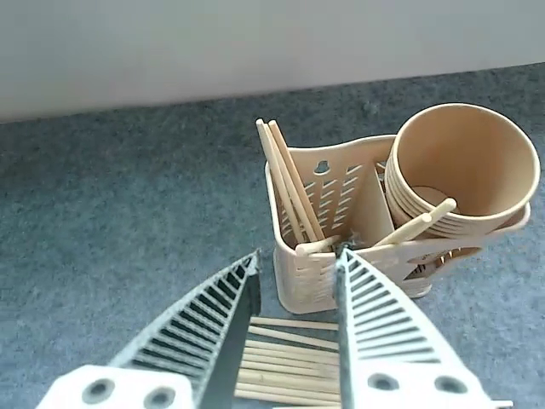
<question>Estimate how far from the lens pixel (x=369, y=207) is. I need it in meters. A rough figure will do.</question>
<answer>~0.28 m.</answer>
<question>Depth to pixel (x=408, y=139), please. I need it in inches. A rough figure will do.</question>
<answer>~9 in.</answer>
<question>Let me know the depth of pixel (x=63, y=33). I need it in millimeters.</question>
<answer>~381 mm.</answer>
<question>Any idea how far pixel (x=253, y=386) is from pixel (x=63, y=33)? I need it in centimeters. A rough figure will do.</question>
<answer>~38 cm.</answer>
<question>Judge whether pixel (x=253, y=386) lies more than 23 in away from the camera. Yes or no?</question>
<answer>No.</answer>
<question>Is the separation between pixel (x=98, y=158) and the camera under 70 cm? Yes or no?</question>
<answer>Yes.</answer>
